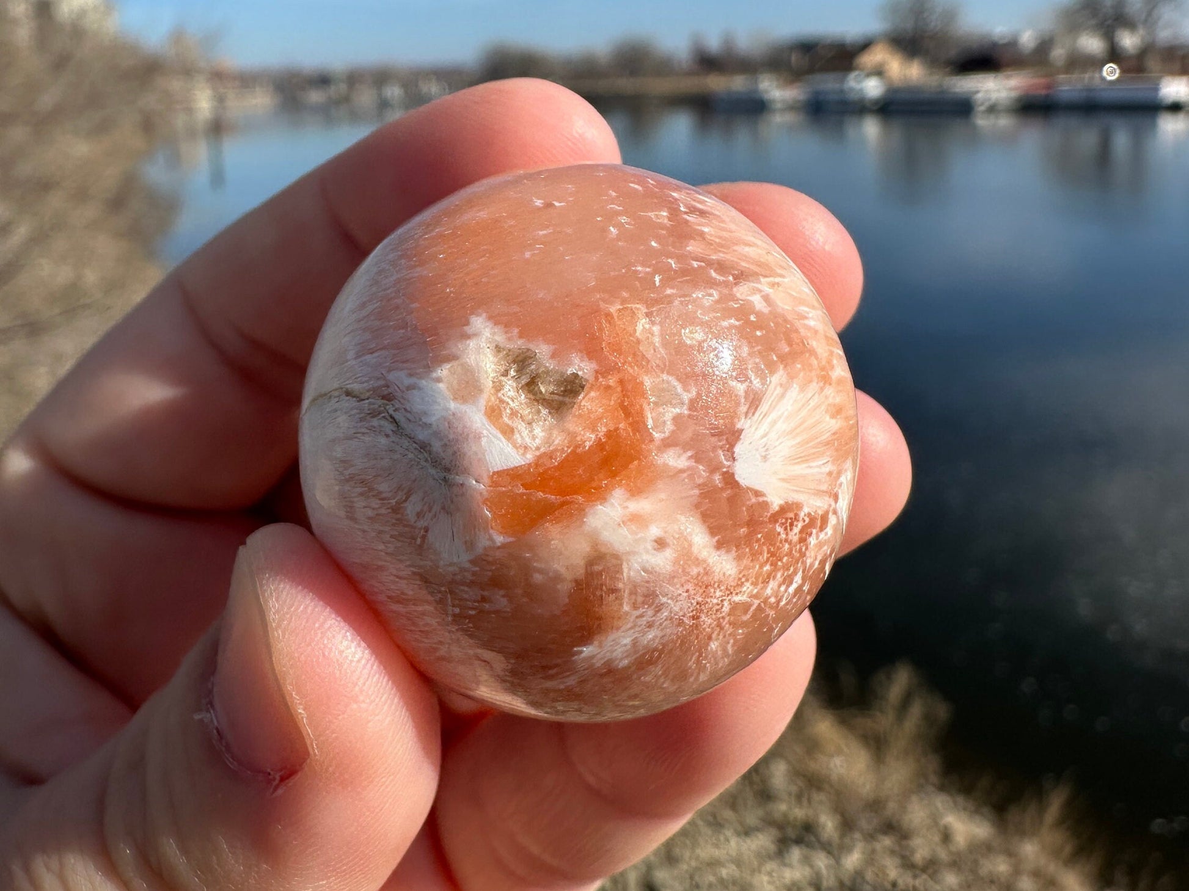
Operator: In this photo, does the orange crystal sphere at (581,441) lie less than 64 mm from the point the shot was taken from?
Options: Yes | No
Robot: No
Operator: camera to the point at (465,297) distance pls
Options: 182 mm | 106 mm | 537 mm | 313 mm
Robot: 106 mm
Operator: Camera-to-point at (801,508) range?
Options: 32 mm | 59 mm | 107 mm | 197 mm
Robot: 107 mm
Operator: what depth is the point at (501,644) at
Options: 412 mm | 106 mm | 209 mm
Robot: 106 mm
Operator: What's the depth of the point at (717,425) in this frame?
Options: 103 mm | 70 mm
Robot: 103 mm
